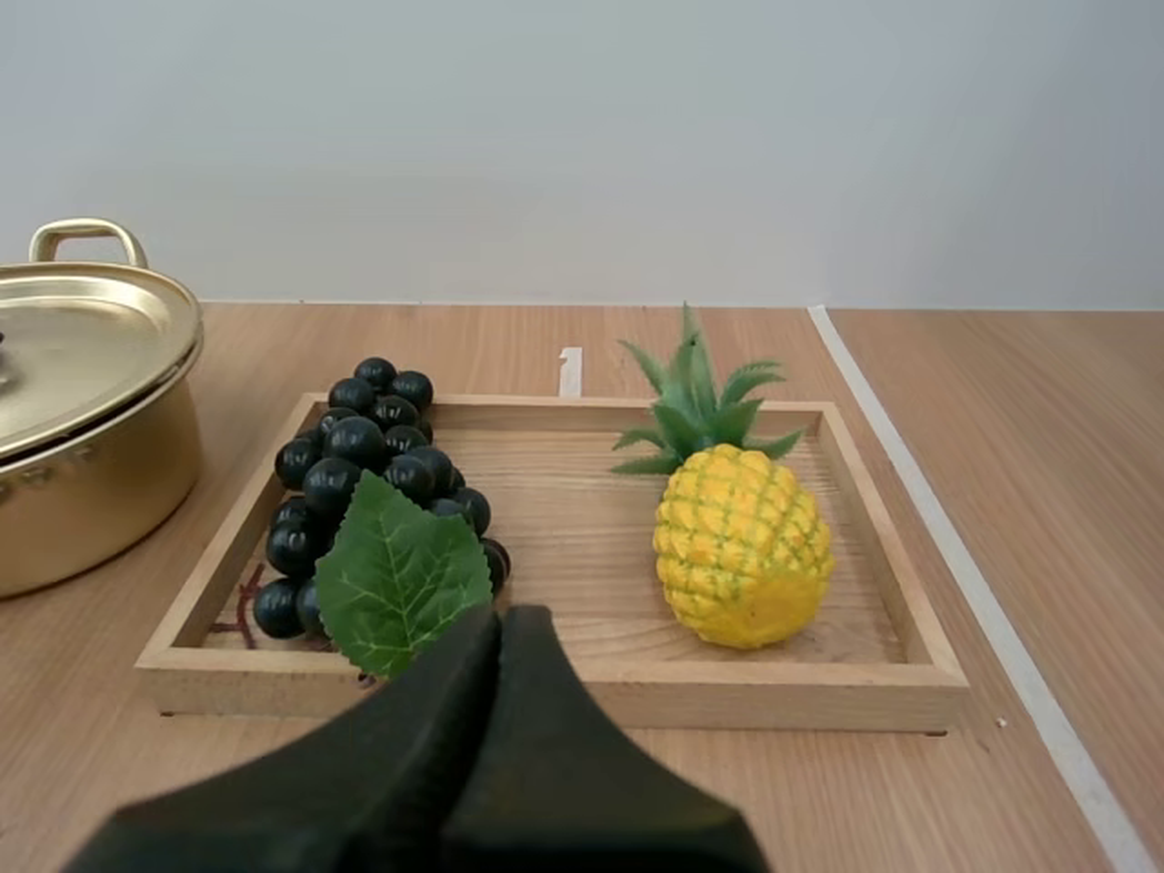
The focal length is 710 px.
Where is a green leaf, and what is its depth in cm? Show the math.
Position in the image: (402, 571)
Endpoints: (358, 668), (439, 515)
Size in pixels = √((439 - 358)² + (668 - 515)²) = 173 px
Real size ≈ 5.1 cm
Depth = focal length × real size / size in pixels = 710 × 5.1 / 173 = 20.9 cm
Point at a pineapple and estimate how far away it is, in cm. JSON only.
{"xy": [741, 546], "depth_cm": 21.2}
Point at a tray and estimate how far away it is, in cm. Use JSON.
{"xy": [710, 697], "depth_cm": 22.1}
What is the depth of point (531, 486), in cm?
31.4
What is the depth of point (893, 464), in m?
0.34
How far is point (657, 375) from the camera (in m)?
0.29
